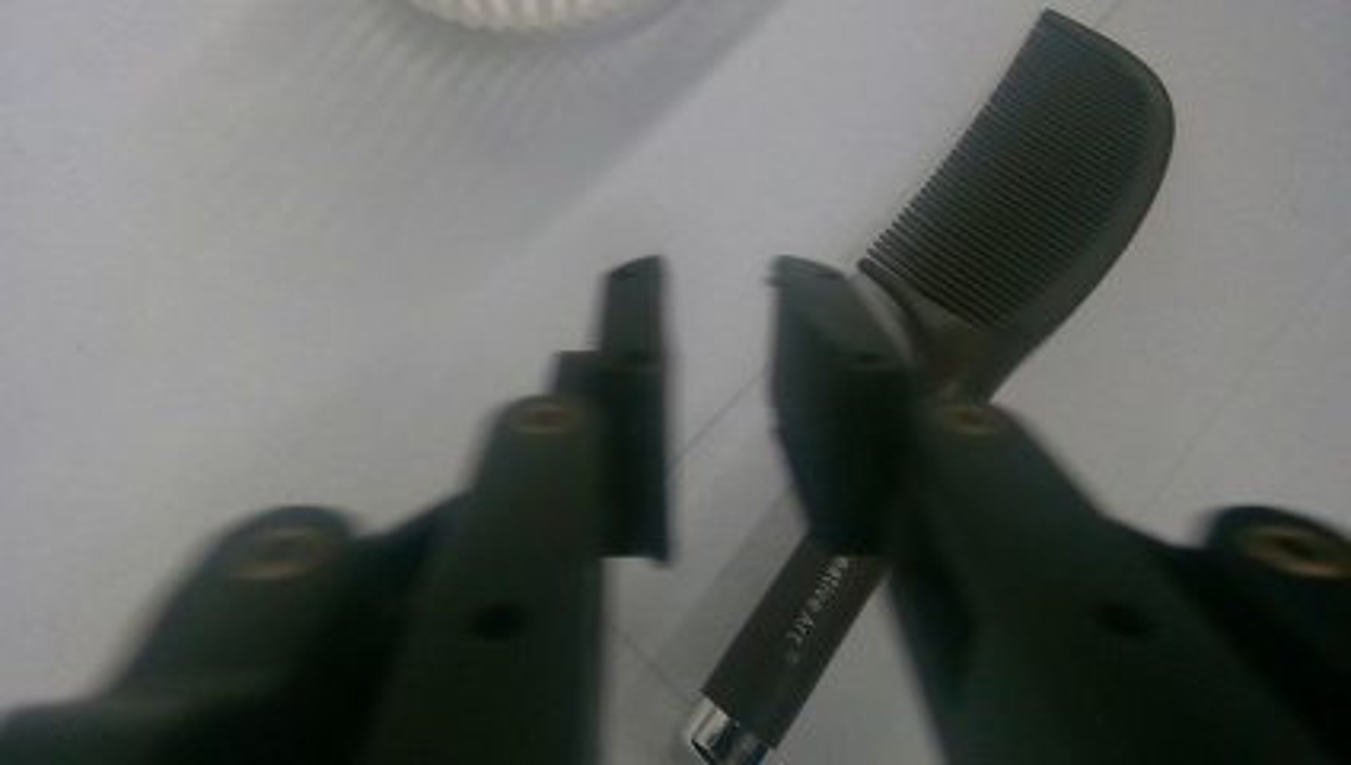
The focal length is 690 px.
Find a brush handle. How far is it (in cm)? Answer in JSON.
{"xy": [775, 661], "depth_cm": 13.9}
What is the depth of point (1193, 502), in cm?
17.2
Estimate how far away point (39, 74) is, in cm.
17.4
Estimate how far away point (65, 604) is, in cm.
14.9
